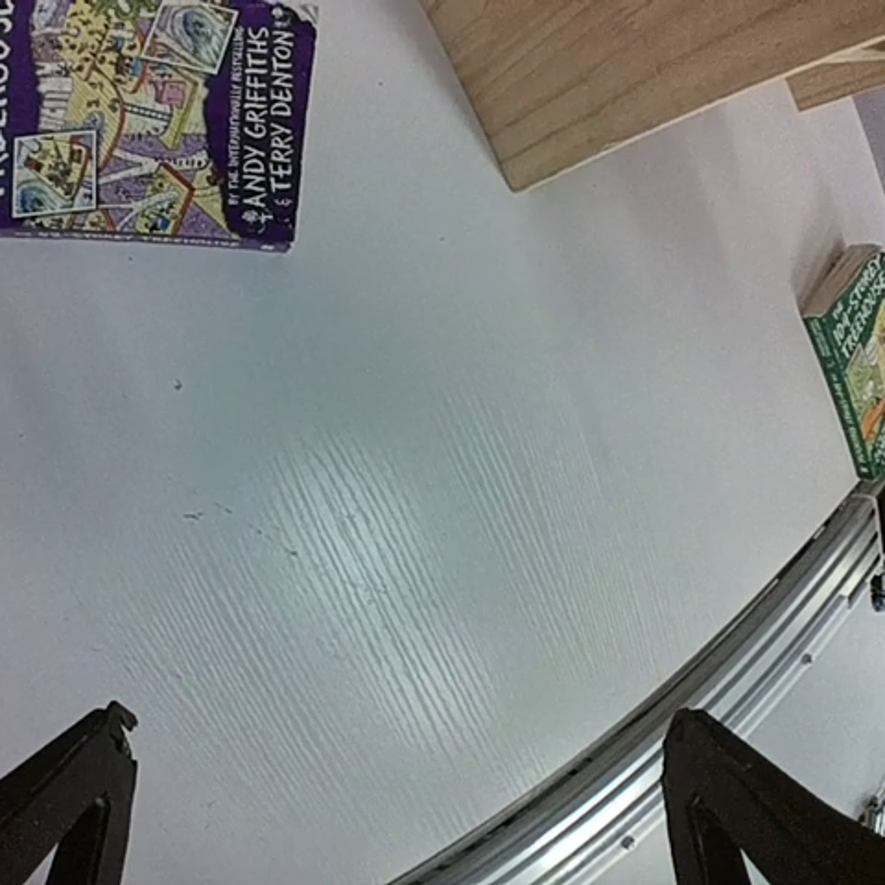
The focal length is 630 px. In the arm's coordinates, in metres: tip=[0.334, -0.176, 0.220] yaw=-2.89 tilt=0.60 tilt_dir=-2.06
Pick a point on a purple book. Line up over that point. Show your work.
Purple book: at (65, 118)
Where the gripper would land: (216, 535)
Gap right in the image ≈ -0.081 m
Gap up in the image ≈ 0.191 m
Image right, in the arm's axes = (cos(yaw), sin(yaw)) = (cos(-2.89), sin(-2.89)) = (-0.969, -0.249)
Image up, in the arm's axes = (-sin(yaw), cos(yaw)) = (0.249, -0.969)
Move = gap right × image right + gap up × image up = -0.081 × (-0.969, -0.249) + 0.191 × (0.249, -0.969) = (0.126, -0.165) m
Goal = tip + move = (0.334, -0.176) + (0.126, -0.165) = (0.460, -0.341) m
Distance to move = √(0.126² + (-0.165)²) = 0.208 m
Lined up already (within 0.02 m)? 0.208 ≥ 0.02, so no
